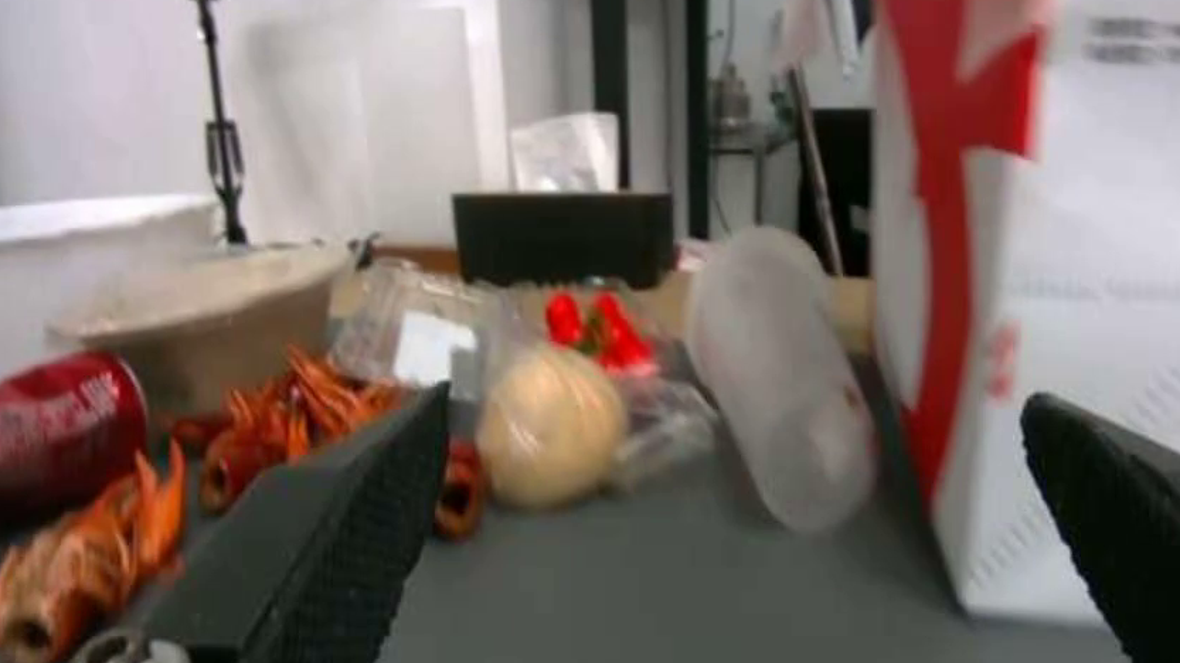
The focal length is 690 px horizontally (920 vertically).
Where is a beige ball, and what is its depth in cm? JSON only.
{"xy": [553, 427], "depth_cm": 33.7}
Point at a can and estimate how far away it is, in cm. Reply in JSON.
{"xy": [71, 415], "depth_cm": 33.6}
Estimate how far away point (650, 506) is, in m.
0.344
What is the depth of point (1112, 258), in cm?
22.8
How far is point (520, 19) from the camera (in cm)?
85.7
